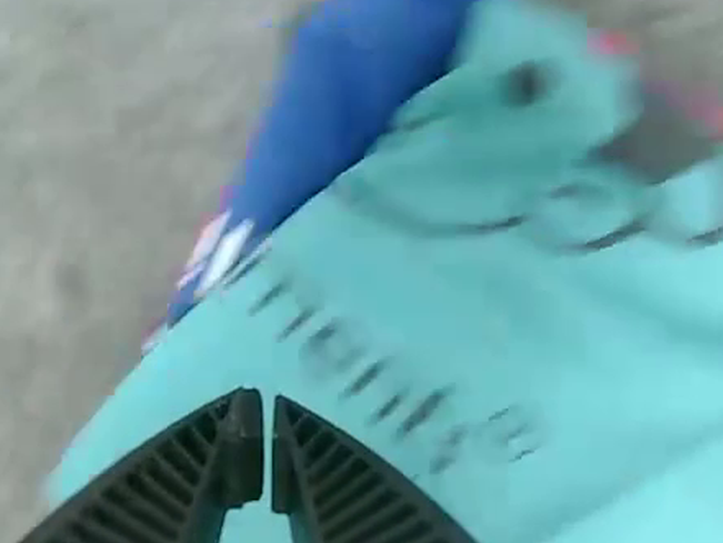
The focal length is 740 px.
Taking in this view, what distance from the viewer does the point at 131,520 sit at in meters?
0.093

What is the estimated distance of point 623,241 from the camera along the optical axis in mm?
186

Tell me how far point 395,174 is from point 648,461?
89 millimetres

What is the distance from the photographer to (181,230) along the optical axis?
22.4 cm

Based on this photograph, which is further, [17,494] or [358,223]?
[17,494]

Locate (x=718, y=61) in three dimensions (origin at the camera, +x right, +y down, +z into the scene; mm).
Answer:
(111, -66, 247)

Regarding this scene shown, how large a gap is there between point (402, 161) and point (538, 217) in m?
0.036

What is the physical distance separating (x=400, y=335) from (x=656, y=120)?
0.083 meters

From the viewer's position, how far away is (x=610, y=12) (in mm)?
239

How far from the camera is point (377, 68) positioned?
0.636ft

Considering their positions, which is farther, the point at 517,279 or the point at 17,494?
the point at 17,494

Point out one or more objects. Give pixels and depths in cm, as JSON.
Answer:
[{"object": "teal shirt", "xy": [545, 391], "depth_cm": 18.0}, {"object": "blue shirt", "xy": [348, 94], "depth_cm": 19.3}]

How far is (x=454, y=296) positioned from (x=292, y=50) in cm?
7.8

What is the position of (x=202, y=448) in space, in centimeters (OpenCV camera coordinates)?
(-2.5, 2.7, 11.3)

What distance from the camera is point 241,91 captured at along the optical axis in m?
0.222

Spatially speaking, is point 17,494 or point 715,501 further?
point 17,494

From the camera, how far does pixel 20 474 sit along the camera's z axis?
0.740 feet

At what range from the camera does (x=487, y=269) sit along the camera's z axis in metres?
0.184
